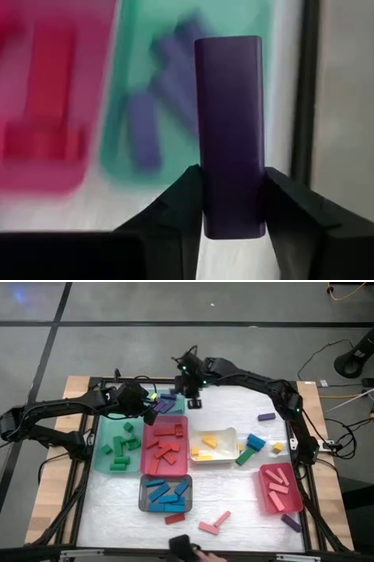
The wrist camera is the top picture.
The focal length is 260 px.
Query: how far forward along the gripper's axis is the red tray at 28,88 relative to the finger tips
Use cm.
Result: 13.3 cm
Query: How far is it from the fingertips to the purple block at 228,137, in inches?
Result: 1.0 in
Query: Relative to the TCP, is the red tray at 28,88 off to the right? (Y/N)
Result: N
